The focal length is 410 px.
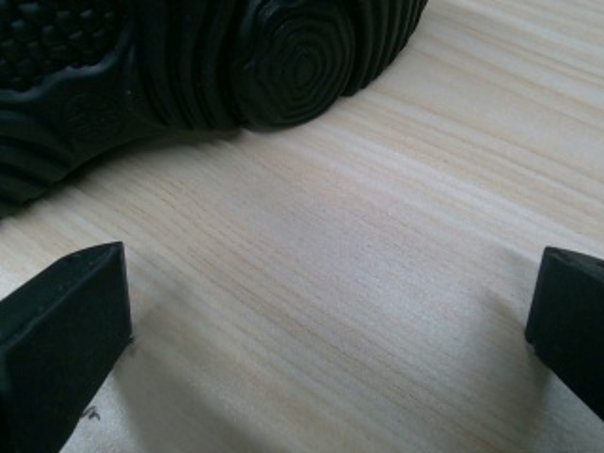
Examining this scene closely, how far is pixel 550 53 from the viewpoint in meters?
0.141

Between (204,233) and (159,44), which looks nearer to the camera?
(159,44)

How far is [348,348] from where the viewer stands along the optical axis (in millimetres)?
96

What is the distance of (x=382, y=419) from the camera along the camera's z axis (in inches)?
3.53

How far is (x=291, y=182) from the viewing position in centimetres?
11.5

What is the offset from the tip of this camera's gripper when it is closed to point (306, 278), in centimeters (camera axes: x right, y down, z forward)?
(-0.3, 0.7, -1.0)

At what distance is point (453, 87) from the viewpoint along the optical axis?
133 millimetres

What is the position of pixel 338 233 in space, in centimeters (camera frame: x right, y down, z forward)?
(1.0, 0.2, 10.9)

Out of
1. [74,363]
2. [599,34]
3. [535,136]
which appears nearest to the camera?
[74,363]

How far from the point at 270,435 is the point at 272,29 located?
0.293ft

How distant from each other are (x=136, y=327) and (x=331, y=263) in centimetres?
5.0

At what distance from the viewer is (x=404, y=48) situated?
0.140 meters

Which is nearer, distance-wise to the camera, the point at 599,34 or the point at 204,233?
the point at 204,233

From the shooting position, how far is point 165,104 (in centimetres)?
9.4

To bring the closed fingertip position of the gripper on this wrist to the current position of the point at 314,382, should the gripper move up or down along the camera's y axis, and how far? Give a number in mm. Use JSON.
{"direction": "down", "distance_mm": 29}

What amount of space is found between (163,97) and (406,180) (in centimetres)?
6.8

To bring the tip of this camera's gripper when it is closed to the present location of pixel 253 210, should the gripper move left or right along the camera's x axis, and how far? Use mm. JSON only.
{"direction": "left", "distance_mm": 18}

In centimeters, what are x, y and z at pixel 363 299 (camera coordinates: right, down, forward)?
(1.5, 1.8, 10.1)

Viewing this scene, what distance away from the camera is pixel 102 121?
3.63 inches

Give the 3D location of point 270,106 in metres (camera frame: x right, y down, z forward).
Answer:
(-0.008, -0.032, 0.108)

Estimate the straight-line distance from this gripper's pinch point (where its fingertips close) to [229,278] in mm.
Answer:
26

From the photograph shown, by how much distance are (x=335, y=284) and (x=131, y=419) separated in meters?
0.055

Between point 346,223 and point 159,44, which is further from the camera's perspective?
point 346,223

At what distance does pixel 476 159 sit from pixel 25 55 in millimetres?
114

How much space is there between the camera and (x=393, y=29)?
0.391 ft

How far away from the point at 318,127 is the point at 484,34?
0.236ft

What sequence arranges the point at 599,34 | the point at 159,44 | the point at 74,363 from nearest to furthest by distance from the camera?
1. the point at 74,363
2. the point at 159,44
3. the point at 599,34
